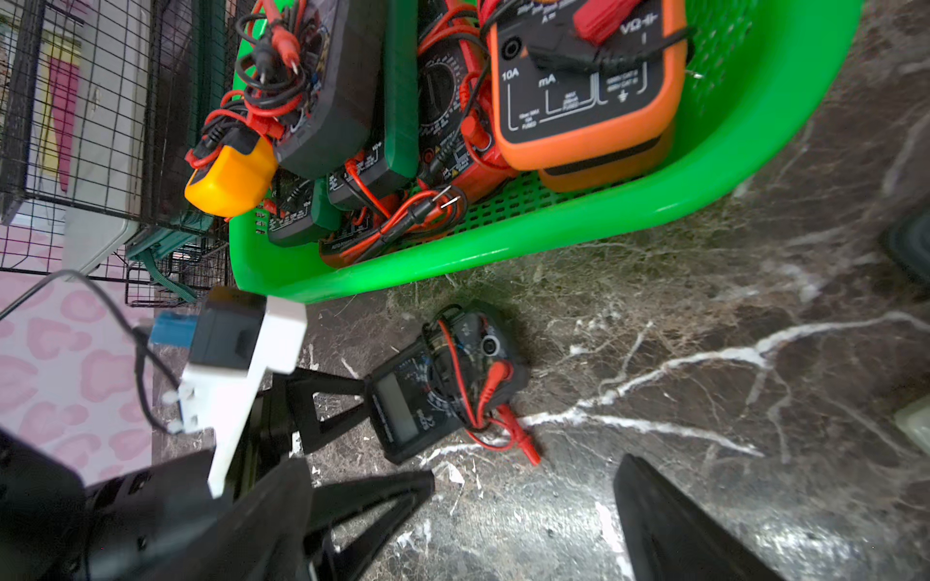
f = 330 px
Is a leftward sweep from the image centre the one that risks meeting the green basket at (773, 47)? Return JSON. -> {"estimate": "no"}
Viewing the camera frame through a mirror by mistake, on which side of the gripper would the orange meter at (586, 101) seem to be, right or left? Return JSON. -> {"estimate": "left"}
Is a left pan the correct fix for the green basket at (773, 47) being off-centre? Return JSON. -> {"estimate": "no"}
